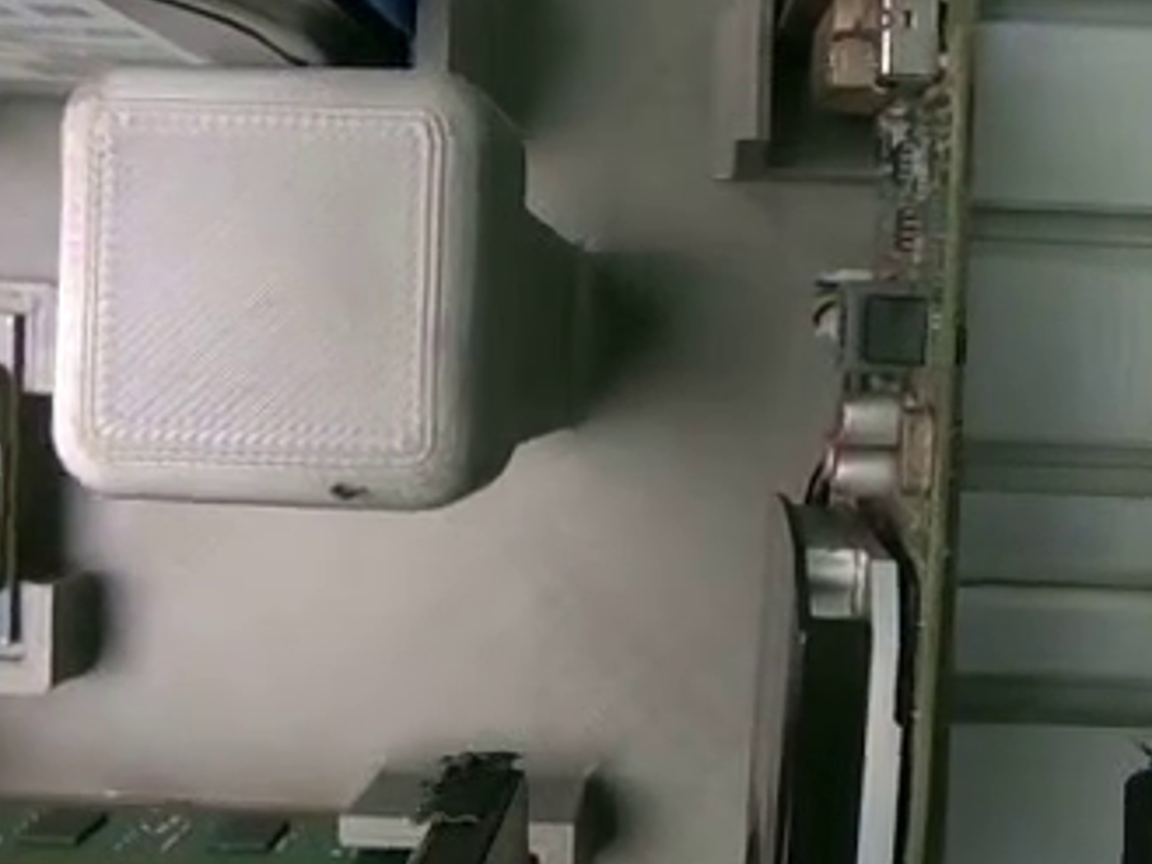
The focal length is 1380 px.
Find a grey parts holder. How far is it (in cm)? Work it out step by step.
Location: (320, 309)
Endpoints: (316, 503), (330, 73)
Span in the image = √((330 - 316)² + (503 - 73)²) = 430 px
True span ≈ 2.8 cm
Depth = focal length · true span / span in the image = 1380 · 2.8 / 430 = 9.0 cm
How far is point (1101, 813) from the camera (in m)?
0.236
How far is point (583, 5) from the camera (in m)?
0.229
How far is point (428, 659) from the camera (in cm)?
23.1
